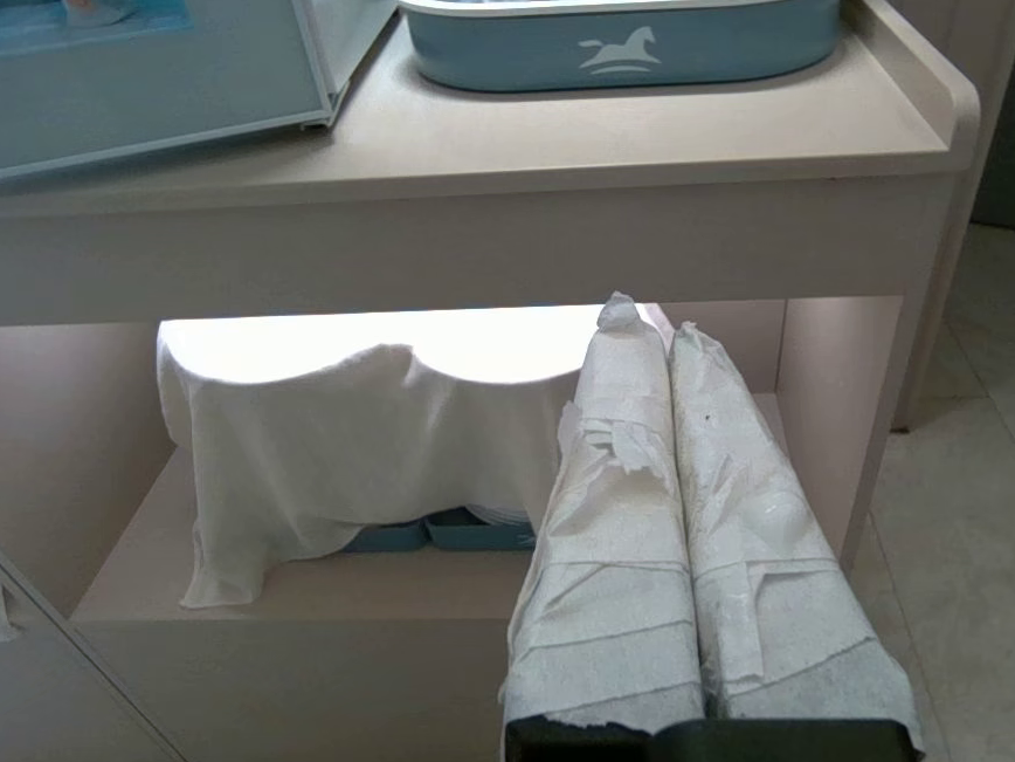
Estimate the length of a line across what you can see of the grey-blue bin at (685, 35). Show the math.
Real size ≈ 31.4 cm
Edge pixels: (411, 35), (839, 35)
Size in pixels = 839 - 411 = 428 px
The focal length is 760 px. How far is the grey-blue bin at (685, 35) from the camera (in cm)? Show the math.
Distance = focal length × real size / size in pixels = 760 × 31.4 / 428 = 55.8 cm
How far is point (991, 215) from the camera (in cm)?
196.6
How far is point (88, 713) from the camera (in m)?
0.950
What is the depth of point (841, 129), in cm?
47.2
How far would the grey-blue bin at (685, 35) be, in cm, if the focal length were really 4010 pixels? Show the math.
Distance = focal length × real size / size in pixels = 4010 × 31.4 / 428 = 294.2 cm
